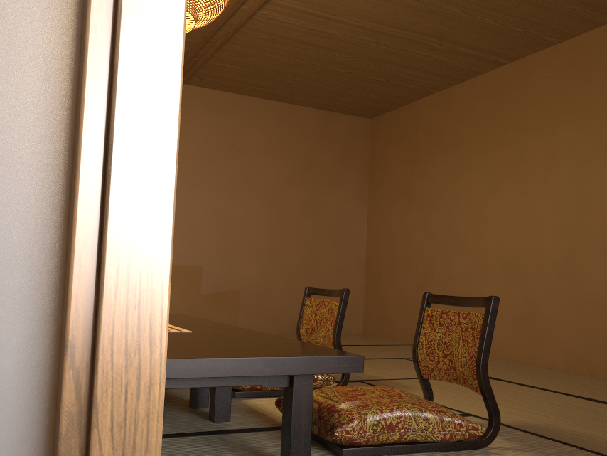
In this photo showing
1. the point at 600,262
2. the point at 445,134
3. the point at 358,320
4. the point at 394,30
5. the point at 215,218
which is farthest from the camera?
the point at 358,320

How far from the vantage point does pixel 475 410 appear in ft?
9.61

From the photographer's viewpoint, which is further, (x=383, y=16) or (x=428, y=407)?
(x=383, y=16)

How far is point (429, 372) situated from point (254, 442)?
0.82 m

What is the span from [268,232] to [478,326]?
178 inches

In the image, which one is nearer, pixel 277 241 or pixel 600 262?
pixel 600 262

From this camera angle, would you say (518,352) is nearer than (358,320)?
Yes

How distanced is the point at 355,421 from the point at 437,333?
69 cm

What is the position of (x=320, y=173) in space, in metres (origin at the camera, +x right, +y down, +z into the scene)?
(0.19, -0.60, 7.00)

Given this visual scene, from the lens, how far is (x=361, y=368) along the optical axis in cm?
182

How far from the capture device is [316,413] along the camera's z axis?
215 centimetres

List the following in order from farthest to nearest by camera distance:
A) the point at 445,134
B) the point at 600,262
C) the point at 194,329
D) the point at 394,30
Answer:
1. the point at 445,134
2. the point at 394,30
3. the point at 600,262
4. the point at 194,329

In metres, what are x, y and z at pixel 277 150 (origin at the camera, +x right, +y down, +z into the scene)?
(-0.28, -0.83, 6.79)

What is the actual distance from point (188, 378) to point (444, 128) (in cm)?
485

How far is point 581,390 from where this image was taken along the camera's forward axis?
3664 millimetres

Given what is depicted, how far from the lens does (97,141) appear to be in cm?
23

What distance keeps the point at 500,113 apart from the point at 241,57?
2287mm

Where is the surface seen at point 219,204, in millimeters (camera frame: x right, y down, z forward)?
(-858, -238, 6470)

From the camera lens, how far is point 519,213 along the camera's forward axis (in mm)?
5087

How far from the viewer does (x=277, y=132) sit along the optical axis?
6802 mm

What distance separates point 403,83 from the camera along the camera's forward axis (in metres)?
6.02

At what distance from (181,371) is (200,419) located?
3.32 feet

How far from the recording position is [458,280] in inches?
224
